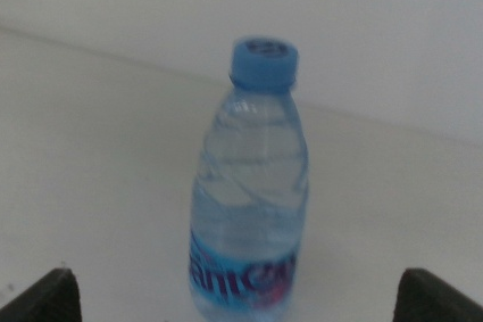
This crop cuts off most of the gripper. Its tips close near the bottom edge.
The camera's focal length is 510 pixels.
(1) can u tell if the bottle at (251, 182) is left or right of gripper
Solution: I'm going with right.
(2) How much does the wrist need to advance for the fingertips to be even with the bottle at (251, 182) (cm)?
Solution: Close to 13.9 centimeters.
